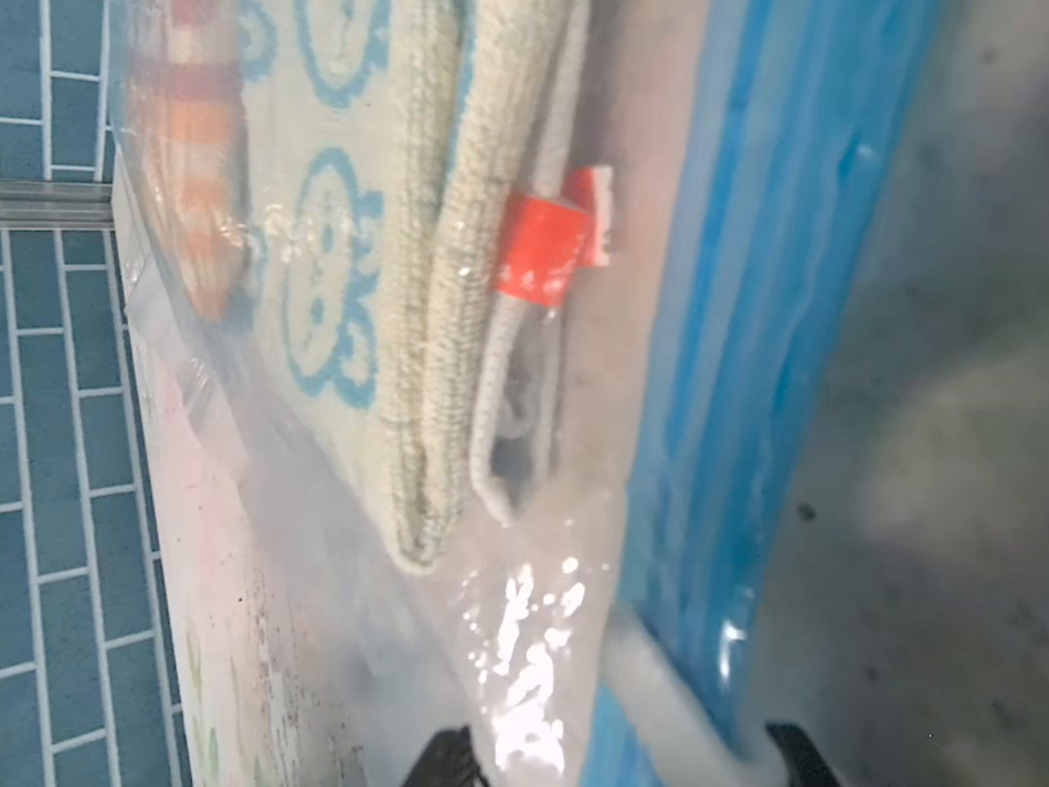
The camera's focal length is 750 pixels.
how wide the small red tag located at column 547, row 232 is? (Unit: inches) 0.6 inches
